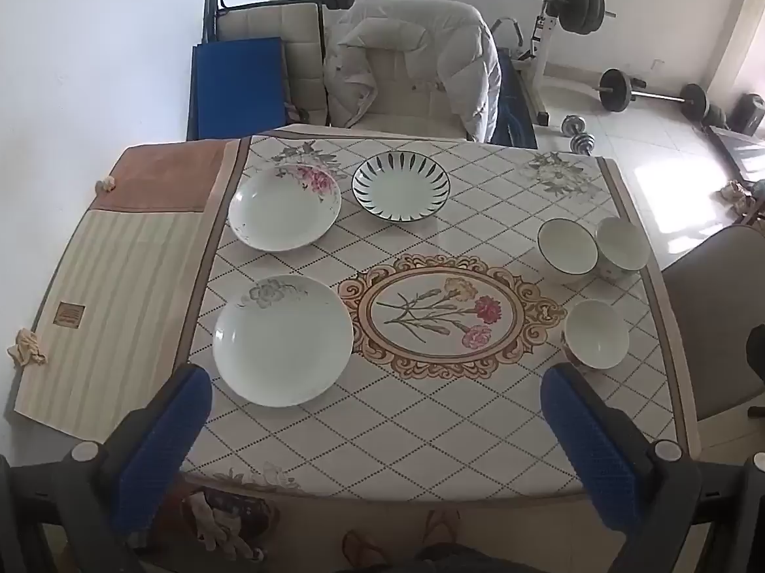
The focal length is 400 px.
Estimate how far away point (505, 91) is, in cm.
190.5
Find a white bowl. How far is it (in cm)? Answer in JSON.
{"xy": [622, 245], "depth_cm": 63.0}
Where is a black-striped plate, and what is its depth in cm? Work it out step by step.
Pixel: (400, 185)
Edge pixels: (351, 186), (450, 186)
Apparent size = 450 - 351 = 99 px
Actual size ~ 18.8 cm
Depth = focal length * actual size / apparent size = 400 * 18.8 / 99 = 76.0 cm
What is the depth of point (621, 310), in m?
0.60
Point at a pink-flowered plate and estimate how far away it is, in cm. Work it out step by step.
Pixel: (284, 206)
Edge pixels: (228, 212), (340, 203)
Apparent size = sqrt((340 - 228)**2 + (212 - 203)**2) = 112 px
Actual size ~ 21.5 cm
Depth = focal length * actual size / apparent size = 400 * 21.5 / 112 = 76.8 cm
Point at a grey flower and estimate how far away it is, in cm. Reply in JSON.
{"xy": [282, 340], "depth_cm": 58.5}
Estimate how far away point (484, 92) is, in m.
1.22
